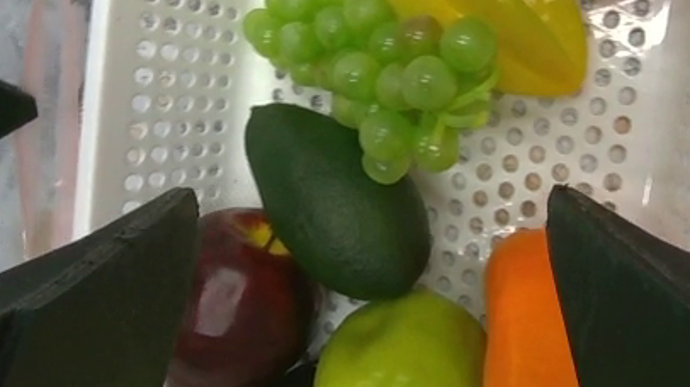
In the camera view, which horizontal direction from the gripper is the dark red apple in?
Answer:
Left.
Looking at this image, if the gripper moves 6.3 cm forward, will the fingertips travel beyond the dark red apple? (yes/no)
Answer:
Yes.
